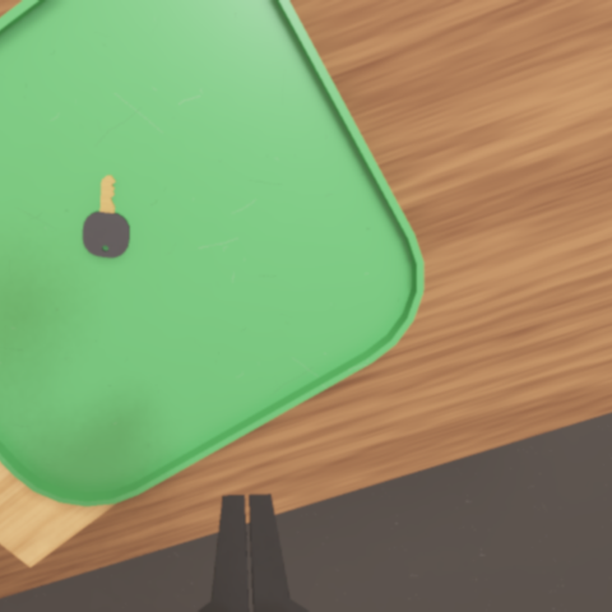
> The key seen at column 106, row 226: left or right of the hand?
Left
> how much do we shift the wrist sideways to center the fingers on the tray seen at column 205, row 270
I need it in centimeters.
2.0 cm left
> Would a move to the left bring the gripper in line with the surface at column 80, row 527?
Yes
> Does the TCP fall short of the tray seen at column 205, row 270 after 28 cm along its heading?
No
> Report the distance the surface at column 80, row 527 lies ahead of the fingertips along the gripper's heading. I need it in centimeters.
22.2 cm
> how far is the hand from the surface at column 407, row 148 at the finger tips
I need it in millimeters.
263 mm
